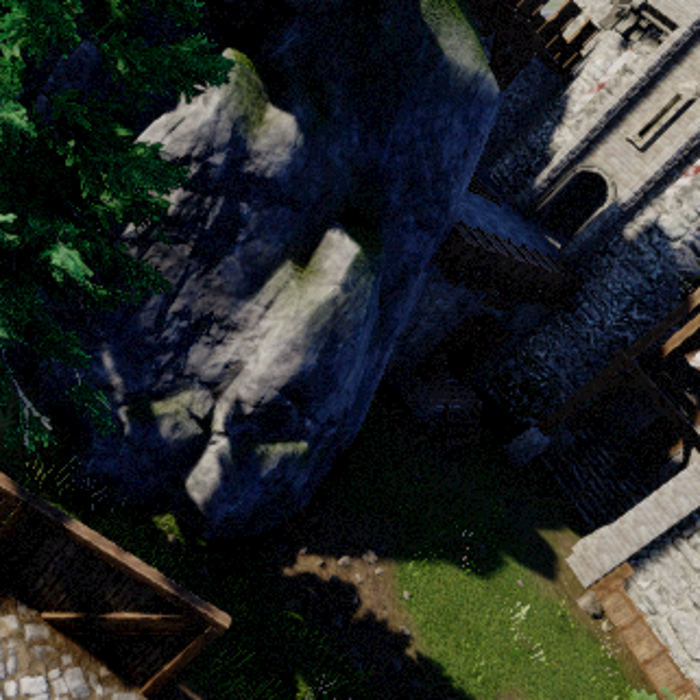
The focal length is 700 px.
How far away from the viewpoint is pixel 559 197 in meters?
26.3

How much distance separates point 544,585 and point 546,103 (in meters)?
18.1

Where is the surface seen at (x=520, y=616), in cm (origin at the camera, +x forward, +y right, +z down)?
(1913, 448, 679)

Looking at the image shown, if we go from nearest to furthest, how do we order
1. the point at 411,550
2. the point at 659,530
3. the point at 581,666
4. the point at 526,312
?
the point at 411,550 < the point at 581,666 < the point at 659,530 < the point at 526,312

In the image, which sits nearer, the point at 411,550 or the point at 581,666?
the point at 411,550

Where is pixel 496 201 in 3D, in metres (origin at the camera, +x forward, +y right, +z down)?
(24.76, 5.33, -5.50)

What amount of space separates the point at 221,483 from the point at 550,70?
807 inches

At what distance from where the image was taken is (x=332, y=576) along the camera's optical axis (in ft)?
51.5

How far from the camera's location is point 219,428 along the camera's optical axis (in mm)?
13757

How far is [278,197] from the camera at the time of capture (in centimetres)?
1283

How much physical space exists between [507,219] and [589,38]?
9.49 m

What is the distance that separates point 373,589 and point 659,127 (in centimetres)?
1810

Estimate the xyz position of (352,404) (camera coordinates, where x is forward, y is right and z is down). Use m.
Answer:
(15.58, 0.07, 1.09)

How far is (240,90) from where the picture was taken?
39.6ft

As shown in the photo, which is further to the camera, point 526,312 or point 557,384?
point 557,384

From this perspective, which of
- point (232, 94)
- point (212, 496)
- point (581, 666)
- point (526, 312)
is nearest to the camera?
point (232, 94)

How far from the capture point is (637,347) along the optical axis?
73.8ft

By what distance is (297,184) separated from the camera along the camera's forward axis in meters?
13.0

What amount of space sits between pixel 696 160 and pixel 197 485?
1939 centimetres

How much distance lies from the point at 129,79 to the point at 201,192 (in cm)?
429

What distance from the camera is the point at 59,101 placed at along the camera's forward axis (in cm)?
768

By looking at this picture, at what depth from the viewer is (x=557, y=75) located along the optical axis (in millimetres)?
26117

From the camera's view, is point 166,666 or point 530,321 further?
point 530,321
